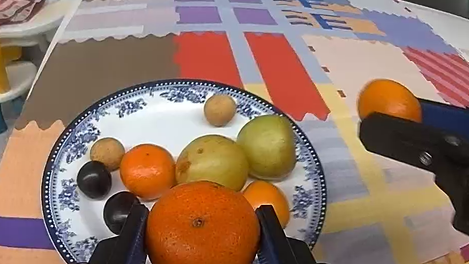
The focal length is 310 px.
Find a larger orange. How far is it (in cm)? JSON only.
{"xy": [200, 227], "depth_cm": 9.4}
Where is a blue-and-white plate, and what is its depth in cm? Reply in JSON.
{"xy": [164, 114], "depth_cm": 28.5}
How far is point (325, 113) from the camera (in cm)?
30.7
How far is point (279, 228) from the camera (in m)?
0.099
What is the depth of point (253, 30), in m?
0.427
